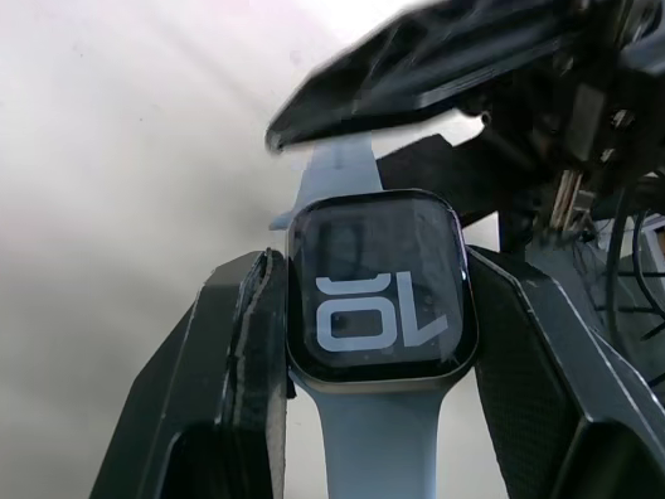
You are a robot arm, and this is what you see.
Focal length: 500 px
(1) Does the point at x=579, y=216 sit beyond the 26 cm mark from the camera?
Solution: nope
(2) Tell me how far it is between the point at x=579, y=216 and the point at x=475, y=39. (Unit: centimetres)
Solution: 6.4 cm
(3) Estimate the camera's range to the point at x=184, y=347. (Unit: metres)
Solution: 0.065 m.
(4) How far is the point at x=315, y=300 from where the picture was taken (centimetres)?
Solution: The depth is 9.0 cm.
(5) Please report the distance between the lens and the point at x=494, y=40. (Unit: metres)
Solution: Depth: 0.089 m.
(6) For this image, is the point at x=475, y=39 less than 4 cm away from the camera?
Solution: nope
